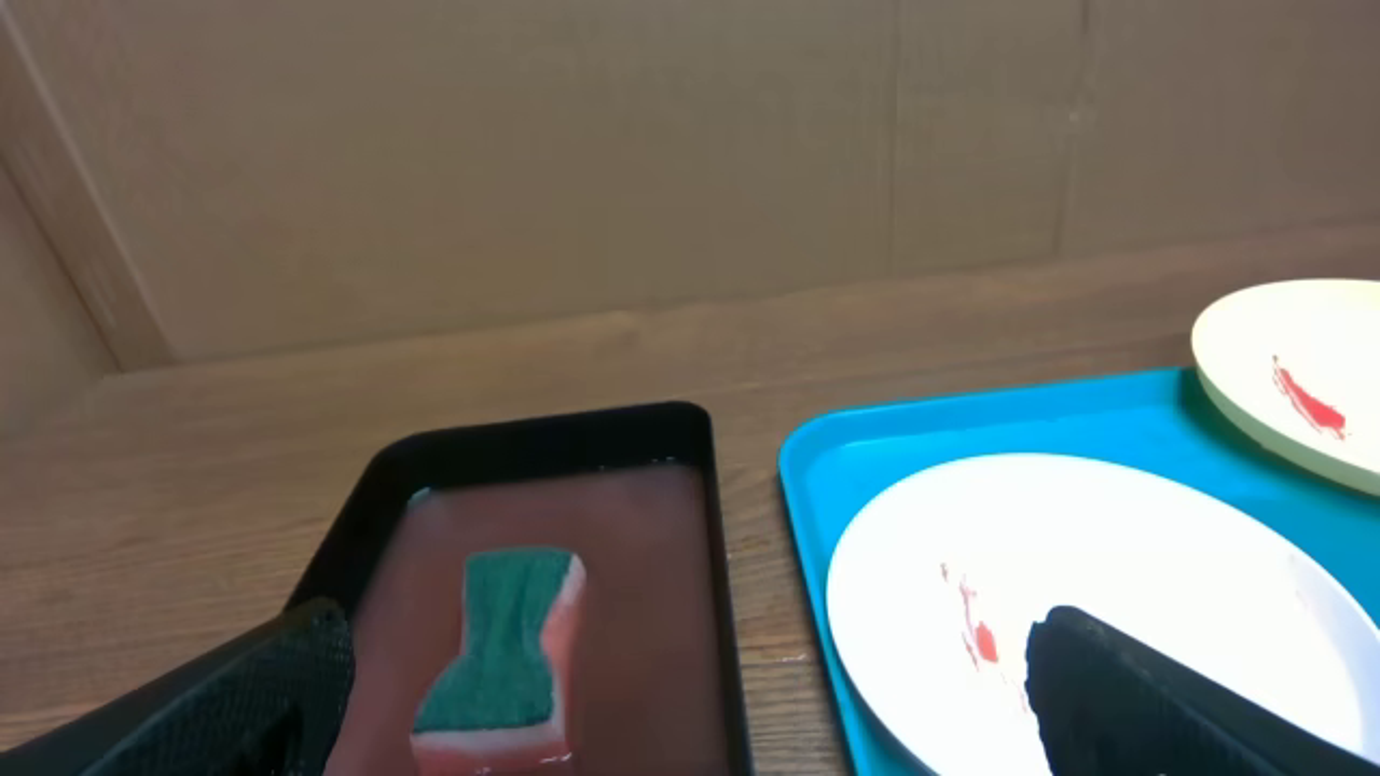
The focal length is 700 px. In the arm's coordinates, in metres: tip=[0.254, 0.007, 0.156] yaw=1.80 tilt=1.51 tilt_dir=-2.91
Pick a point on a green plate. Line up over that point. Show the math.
Green plate: at (1294, 378)
Spot straight below the gripper: below the image
Offset right in the image ≈ 0.314 m
Offset up in the image ≈ 0.262 m
Image right, in the arm's axes = (cos(yaw), sin(yaw)) = (cos(1.80), sin(1.80)) = (-0.227, 0.974)
Image up, in the arm's axes = (-sin(yaw), cos(yaw)) = (-0.974, -0.227)
Move = offset right × image right + offset up × image up = 0.314 × (-0.227, 0.974) + 0.262 × (-0.974, -0.227) = (-0.326, 0.246) m
Target = tip + move = (0.254, 0.007) + (-0.326, 0.246) = (-0.072, 0.253) m
Length of the move = √((-0.326)² + 0.246²) = 0.408 m
Already lined up (within 0.02 m)? 0.408 ≥ 0.02, so no
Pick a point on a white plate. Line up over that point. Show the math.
White plate: at (1079, 583)
Spot straight below the gripper: below the image
Offset right in the image ≈ 0.149 m
Offset up in the image ≈ 0.148 m
Image right, in the arm's axes = (cos(yaw), sin(yaw)) = (cos(1.80), sin(1.80)) = (-0.227, 0.974)
Image up, in the arm's axes = (-sin(yaw), cos(yaw)) = (-0.974, -0.227)
Move = offset right × image right + offset up × image up = 0.149 × (-0.227, 0.974) + 0.148 × (-0.974, -0.227) = (-0.178, 0.112) m
Target = tip + move = (0.254, 0.007) + (-0.178, 0.112) = (0.076, 0.119) m
Length of the move = √((-0.178)² + 0.112²) = 0.210 m
Already lined up (within 0.02 m)? 0.210 ≥ 0.02, so no
